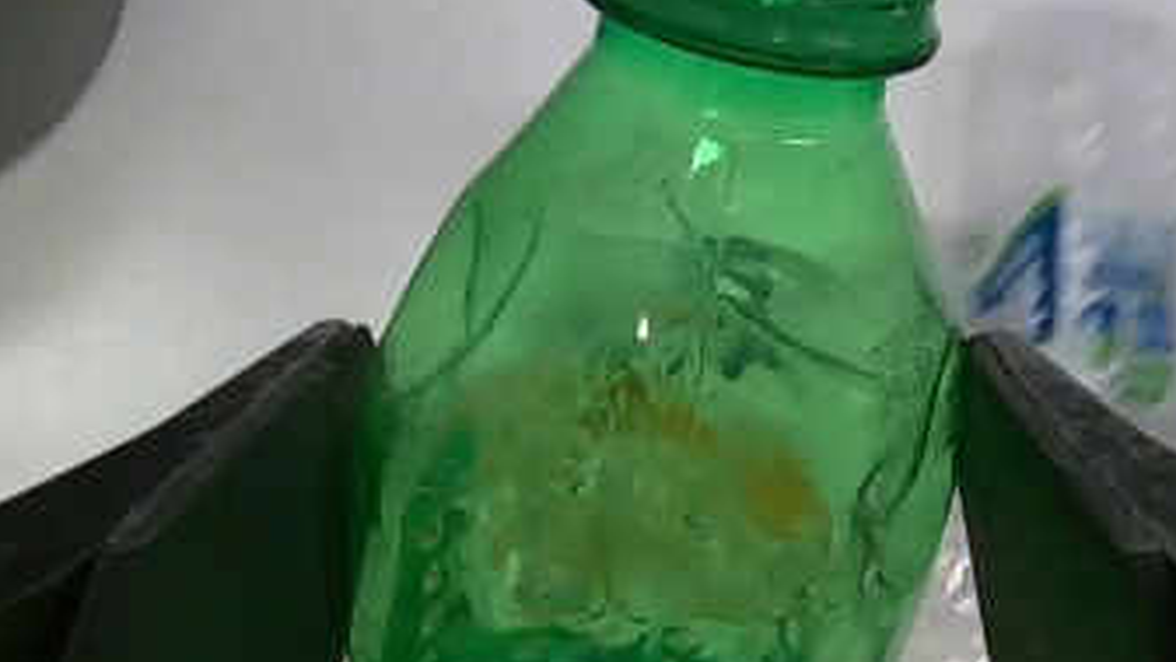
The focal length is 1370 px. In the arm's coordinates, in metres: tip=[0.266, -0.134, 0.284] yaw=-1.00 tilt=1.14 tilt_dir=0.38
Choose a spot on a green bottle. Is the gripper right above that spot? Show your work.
Green bottle: at (666, 397)
Where the gripper would land: (673, 347)
Offset right in the image: about -0.011 m
Offset up in the image: about -0.008 m
Image right, in the arm's axes = (cos(yaw), sin(yaw)) = (cos(-1.00), sin(-1.00)) = (0.540, -0.841)
Image up, in the arm's axes = (-sin(yaw), cos(yaw)) = (0.841, 0.540)
Move = offset right * image right + offset up * image up = -0.011 * (0.540, -0.841) + (-0.008) * (0.841, 0.540) = (-0.013, 0.005) m
Target = tip + move = (0.266, -0.134) + (-0.013, 0.005) = (0.253, -0.129) m
Distance to move = sqrt((-0.013)^2 + 0.005^2) = 0.014 m
Lined up (within 0.02 m)? 0.014 < 0.02, so yes
